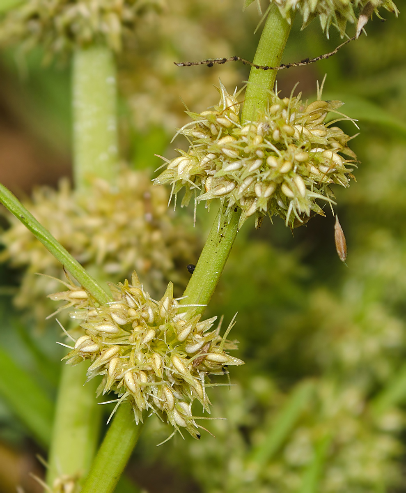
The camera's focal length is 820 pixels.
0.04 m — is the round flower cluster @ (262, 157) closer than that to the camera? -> no
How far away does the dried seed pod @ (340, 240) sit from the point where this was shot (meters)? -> 0.069 m
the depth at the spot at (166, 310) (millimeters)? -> 67 mm
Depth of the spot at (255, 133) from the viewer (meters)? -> 0.065 m
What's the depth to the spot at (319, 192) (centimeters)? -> 6.6 cm
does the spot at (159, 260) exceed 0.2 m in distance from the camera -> no
